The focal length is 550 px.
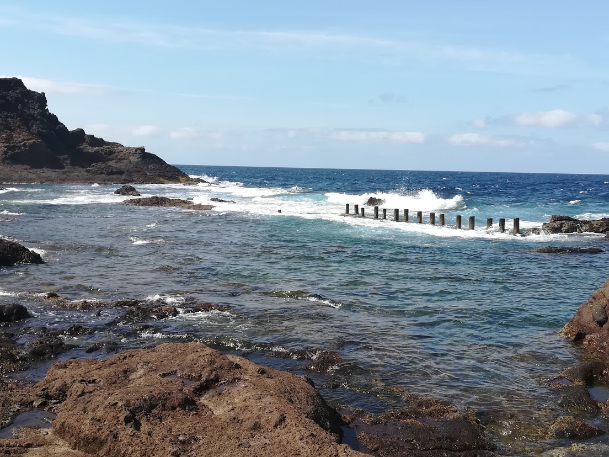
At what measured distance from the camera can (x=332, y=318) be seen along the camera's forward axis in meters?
13.4

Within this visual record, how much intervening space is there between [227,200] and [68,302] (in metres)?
36.6

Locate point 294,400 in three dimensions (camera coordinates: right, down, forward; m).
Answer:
(-0.11, 2.09, 6.82)

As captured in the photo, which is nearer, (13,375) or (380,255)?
(13,375)

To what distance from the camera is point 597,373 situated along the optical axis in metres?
10.3

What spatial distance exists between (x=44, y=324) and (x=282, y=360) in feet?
18.0

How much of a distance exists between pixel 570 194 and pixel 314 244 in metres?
56.2

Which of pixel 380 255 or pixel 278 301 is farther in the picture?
pixel 380 255

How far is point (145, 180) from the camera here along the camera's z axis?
246 feet

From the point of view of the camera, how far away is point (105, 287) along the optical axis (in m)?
16.0

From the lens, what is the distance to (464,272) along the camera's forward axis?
1954 centimetres

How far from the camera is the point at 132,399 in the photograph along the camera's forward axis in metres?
6.45

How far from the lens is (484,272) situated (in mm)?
19680

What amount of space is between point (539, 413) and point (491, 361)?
7.58ft

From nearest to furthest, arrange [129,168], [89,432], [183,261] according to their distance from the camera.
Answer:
[89,432] < [183,261] < [129,168]

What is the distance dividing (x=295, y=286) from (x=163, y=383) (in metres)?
9.96

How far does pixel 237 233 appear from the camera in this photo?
2884cm

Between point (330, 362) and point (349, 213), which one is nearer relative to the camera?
point (330, 362)

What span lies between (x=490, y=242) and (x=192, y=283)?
17.0m

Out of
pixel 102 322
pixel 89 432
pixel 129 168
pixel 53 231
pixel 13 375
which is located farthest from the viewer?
pixel 129 168

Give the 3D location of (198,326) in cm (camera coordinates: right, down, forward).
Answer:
(-234, 216, 1243)

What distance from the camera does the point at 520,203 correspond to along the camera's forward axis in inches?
2164

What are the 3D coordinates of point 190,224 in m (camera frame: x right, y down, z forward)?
(-6.58, -0.22, 32.21)
